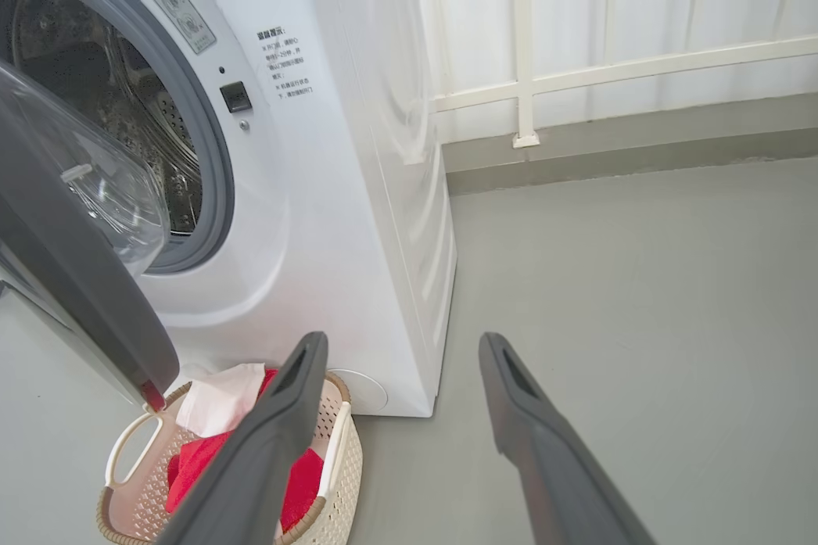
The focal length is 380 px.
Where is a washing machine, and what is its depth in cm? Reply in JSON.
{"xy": [263, 96], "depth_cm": 31.5}
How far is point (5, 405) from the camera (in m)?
0.901
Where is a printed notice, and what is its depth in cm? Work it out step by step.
Location: (278, 44)
Opposite edges: (266, 67), (303, 57)
Apparent size = sqrt((303 - 266)^2 + (67 - 57)^2) = 38 px
Actual size ≈ 3.1 cm
Depth = focal length * actual size / apparent size = 380 * 3.1 / 38 = 31.0 cm
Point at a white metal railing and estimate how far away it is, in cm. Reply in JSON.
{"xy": [726, 53], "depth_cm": 92.8}
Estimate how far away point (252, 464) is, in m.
0.066
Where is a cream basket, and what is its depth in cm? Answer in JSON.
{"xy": [131, 517], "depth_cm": 46.2}
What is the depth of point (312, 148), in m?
0.334
